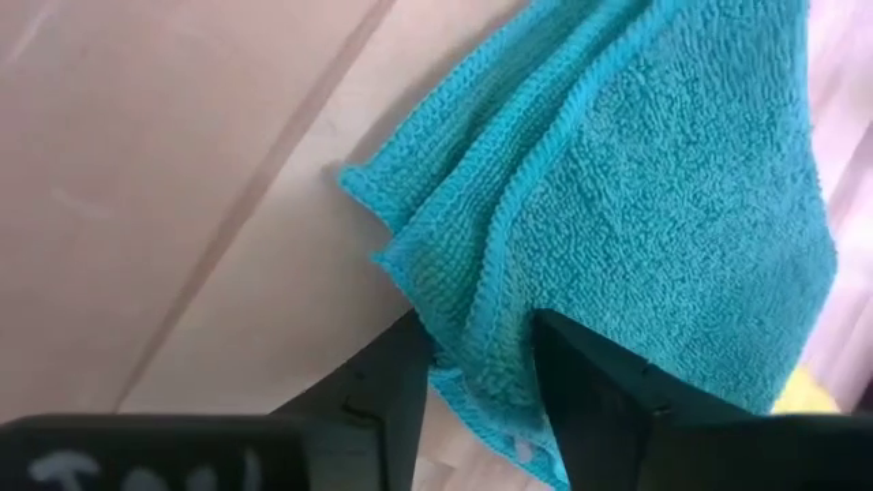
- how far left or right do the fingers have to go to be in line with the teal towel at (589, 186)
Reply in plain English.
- Maybe 0.026 m to the right.
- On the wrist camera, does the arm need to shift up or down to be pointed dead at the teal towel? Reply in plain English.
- Move the hand up.
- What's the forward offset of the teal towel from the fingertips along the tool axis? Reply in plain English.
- Something like 0.010 m.
